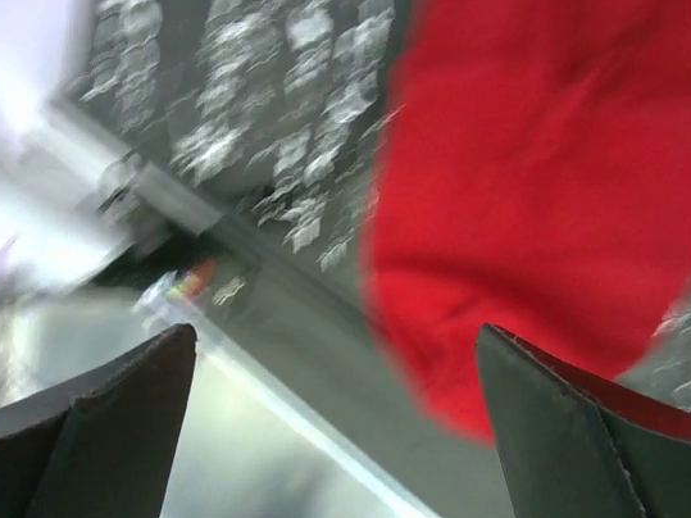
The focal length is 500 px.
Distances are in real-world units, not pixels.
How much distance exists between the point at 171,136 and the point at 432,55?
1.018ft

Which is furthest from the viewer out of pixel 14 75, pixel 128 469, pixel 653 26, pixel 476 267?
pixel 14 75

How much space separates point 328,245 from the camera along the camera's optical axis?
469 mm

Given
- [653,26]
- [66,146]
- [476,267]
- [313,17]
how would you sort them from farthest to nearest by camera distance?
[66,146] > [313,17] > [476,267] > [653,26]

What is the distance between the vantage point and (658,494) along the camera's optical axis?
6.4 centimetres

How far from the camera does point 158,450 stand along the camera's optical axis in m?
0.12

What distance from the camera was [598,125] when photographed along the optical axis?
0.33m

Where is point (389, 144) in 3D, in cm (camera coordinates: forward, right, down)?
(41.5, 3.6, -9.4)

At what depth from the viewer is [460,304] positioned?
15.65 inches

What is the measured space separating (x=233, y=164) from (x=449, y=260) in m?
0.25

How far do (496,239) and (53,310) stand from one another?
644 mm

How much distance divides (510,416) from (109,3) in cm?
63.3

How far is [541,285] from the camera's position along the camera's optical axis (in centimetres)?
36.6

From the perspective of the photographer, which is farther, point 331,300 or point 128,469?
point 331,300

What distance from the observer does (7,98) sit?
622 millimetres

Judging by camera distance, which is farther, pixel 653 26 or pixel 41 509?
pixel 653 26

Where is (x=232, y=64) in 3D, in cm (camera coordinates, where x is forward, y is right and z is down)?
(48.9, -11.0, -18.9)

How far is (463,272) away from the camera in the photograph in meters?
0.40

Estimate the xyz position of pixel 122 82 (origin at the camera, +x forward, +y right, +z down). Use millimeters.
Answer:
(579, -258, -204)

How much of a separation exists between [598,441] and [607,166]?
301 mm

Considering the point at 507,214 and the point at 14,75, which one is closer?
the point at 507,214

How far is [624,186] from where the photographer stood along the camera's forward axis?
33.0cm

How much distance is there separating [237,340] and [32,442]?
492mm
